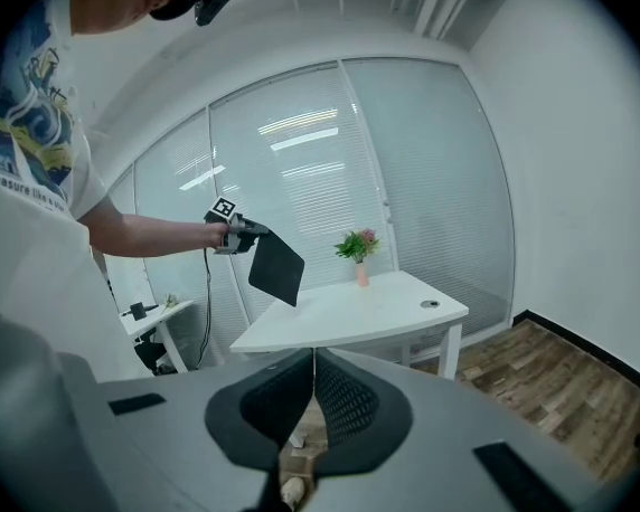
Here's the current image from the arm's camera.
Query: Is it the surface at <172, 218> or the desk at <375, 306> that's closer to the camera?
Result: desk at <375, 306>
Query: depth check: the surface at <229, 342> vs the surface at <441, 305>, which is farther
Result: surface at <229, 342>
Query: From the camera, how far is the surface at <416, 169> in mm? A rough figure will do. Digits only.
Result: 987
